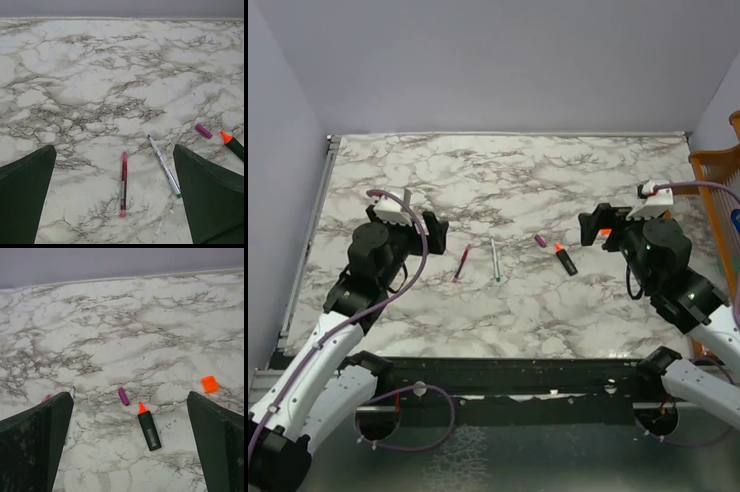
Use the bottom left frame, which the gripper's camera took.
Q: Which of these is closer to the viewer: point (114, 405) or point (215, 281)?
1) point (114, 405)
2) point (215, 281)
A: 1
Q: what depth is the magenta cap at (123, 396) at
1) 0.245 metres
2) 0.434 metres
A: 2
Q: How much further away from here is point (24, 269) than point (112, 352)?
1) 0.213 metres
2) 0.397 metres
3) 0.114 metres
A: 1
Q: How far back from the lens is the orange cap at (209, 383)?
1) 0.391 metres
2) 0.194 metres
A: 1
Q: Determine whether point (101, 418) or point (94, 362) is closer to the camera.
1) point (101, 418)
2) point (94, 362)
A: 1
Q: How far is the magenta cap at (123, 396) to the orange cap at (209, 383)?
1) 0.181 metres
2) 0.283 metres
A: 1
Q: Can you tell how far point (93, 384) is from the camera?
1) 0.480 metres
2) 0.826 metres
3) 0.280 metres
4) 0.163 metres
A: 1
